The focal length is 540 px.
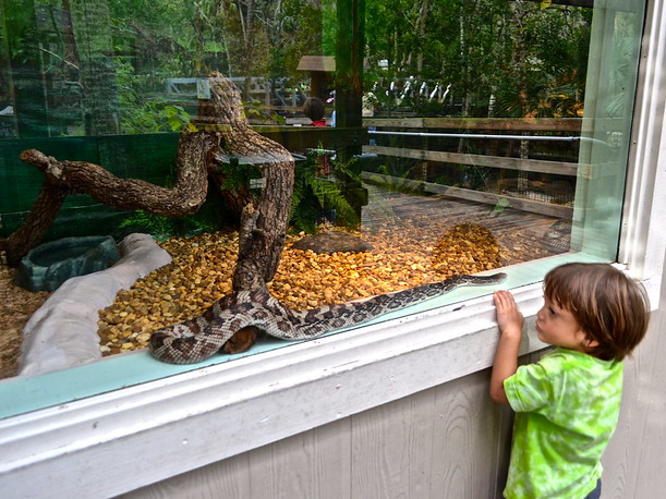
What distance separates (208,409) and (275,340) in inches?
11.1

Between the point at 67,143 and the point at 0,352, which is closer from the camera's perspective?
the point at 0,352

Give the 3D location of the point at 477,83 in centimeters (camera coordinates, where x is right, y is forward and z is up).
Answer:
(67, 250, 77)

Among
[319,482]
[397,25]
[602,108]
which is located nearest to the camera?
[319,482]

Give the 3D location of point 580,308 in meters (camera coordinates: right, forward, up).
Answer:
(0.64, 1.40, -0.15)

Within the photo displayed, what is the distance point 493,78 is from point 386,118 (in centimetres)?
60

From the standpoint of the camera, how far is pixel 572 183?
6.94 feet

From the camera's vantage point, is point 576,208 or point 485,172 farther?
point 485,172

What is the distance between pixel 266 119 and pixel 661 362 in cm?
186

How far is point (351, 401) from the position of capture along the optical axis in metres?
1.27

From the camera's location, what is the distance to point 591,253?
1972 millimetres

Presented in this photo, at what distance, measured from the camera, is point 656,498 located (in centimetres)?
234

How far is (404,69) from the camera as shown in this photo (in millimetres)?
2659

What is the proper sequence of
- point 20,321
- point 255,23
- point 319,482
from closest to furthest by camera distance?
1. point 319,482
2. point 20,321
3. point 255,23

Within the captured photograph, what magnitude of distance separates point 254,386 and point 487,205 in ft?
6.36

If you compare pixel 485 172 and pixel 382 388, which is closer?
pixel 382 388

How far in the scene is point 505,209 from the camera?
8.75 feet

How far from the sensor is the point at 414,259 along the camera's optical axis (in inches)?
96.4

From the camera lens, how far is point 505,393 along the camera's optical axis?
4.87ft

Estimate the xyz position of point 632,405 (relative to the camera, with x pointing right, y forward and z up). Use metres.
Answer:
(1.12, 2.02, -0.58)

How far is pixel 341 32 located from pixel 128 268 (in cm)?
167

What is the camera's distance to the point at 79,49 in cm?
206

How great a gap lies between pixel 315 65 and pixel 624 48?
1415 millimetres
